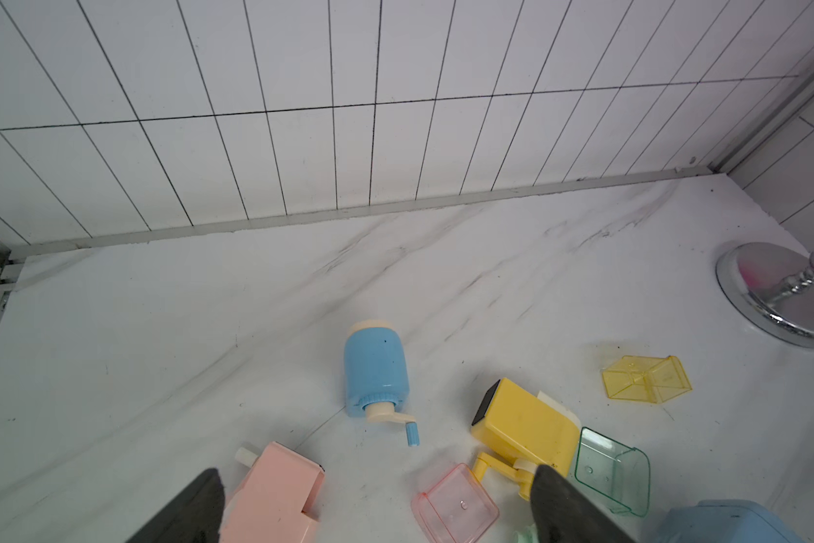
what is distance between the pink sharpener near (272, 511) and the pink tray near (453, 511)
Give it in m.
Approximately 0.146 meters.
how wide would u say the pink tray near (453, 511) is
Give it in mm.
Best guess: 62 millimeters.
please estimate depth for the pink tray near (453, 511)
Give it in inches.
It's roughly 10.7 inches from the lens.
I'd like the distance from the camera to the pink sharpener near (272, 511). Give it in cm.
Around 24.5 centimeters.
